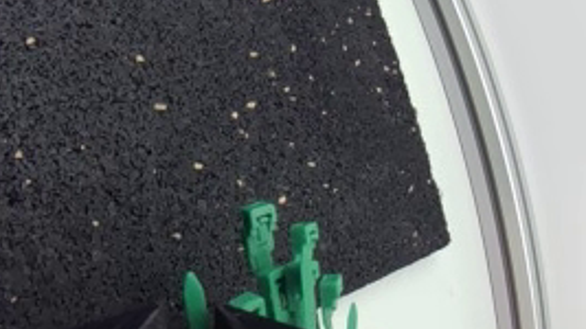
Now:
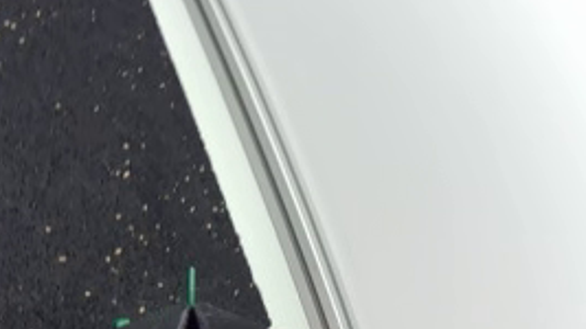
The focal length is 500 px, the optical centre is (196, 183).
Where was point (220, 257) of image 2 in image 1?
[392, 136]
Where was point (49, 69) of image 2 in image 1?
out of view
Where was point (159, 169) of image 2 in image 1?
[312, 1]
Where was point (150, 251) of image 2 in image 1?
[298, 111]
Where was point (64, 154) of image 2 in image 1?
out of view
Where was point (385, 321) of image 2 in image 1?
[574, 253]
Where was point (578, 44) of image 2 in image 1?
out of view
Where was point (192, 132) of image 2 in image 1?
out of view
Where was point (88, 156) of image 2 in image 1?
out of view
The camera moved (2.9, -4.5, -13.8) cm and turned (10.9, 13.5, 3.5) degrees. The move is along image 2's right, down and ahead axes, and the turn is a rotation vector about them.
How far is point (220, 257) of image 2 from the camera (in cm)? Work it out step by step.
Same point in image 1: (392, 136)
Lens distortion: too large to triangulate
Estimated depth ~ 46.4 cm
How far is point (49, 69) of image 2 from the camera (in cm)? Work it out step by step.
Same point in image 1: out of view, so can't triangulate
Estimated depth ~ 41.1 cm
